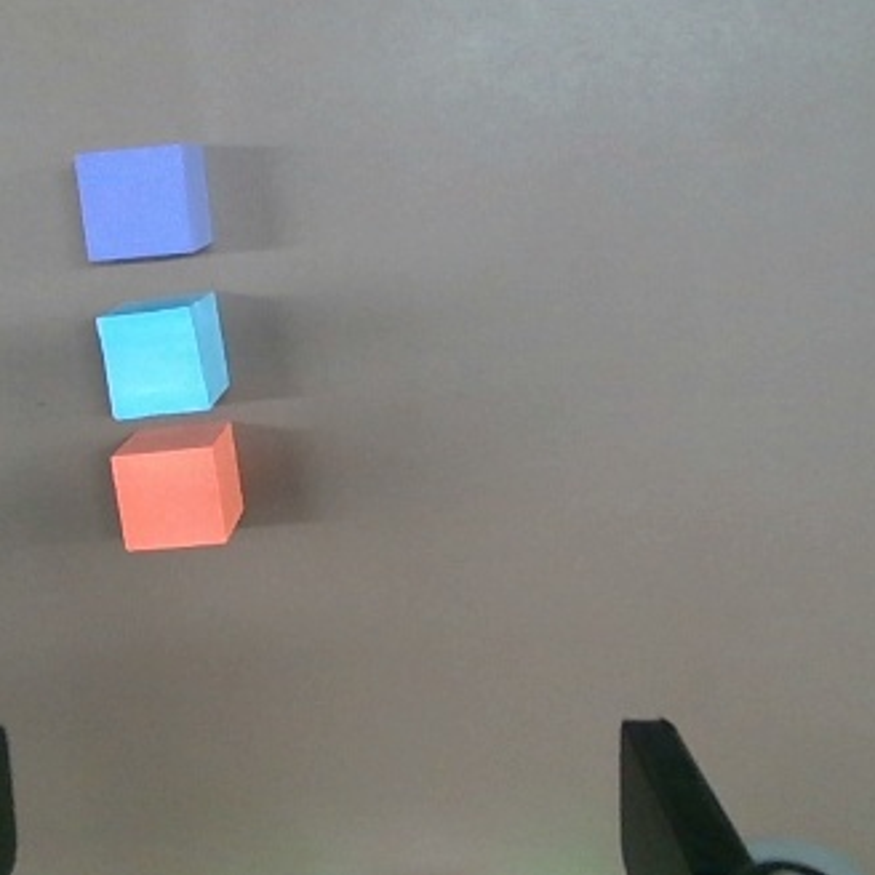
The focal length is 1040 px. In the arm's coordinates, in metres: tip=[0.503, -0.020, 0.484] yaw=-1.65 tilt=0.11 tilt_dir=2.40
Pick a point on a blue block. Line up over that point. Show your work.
Blue block: at (161, 345)
Where the gripper would land: (410, 305)
Offset right in the image: about -0.138 m
Offset up in the image: about -0.013 m
Image right, in the arm's axes = (cos(yaw), sin(yaw)) = (cos(-1.65), sin(-1.65)) = (-0.079, -0.997)
Image up, in the arm's axes = (-sin(yaw), cos(yaw)) = (0.997, -0.079)
Move = offset right * image right + offset up * image up = -0.138 * (-0.079, -0.997) + (-0.013) * (0.997, -0.079) = (-0.002, 0.139) m
Target = tip + move = (0.503, -0.020) + (-0.002, 0.139) = (0.501, 0.119) m
Distance to move = sqrt((-0.002)^2 + 0.139^2) = 0.139 m
Lined up before the move (within 0.02 m)? 0.139 >= 0.02, so no
